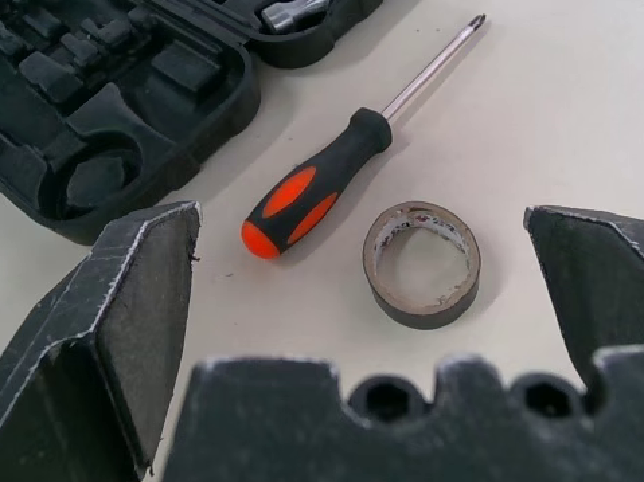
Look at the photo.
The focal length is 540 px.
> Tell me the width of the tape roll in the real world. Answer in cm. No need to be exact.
5 centimetres.
